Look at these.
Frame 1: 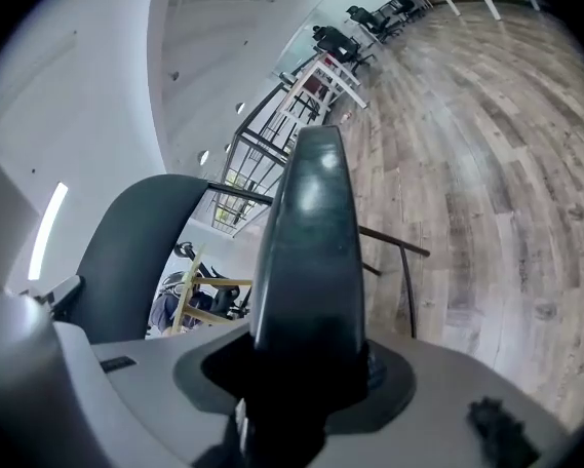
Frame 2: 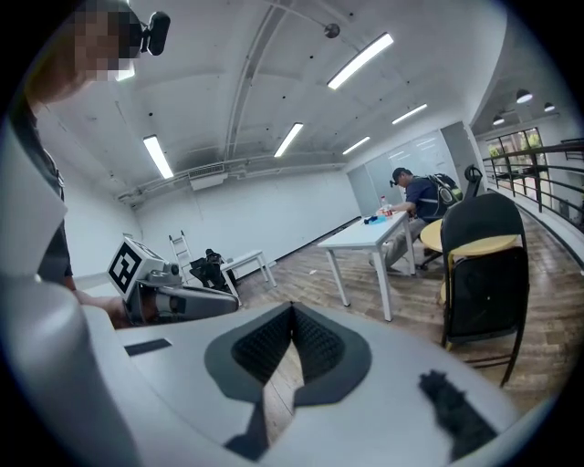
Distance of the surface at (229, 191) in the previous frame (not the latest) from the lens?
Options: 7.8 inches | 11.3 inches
11.3 inches
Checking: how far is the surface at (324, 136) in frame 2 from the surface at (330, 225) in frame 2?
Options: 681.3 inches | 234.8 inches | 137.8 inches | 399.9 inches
137.8 inches
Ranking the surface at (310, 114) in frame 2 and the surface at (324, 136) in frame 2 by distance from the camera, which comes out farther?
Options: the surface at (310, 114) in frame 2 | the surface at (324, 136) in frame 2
the surface at (324, 136) in frame 2
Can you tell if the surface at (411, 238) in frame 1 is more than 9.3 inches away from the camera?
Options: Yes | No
Yes
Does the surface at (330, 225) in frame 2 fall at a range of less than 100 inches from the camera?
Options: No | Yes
No
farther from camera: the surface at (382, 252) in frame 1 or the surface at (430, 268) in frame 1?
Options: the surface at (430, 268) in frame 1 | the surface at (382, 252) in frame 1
the surface at (382, 252) in frame 1
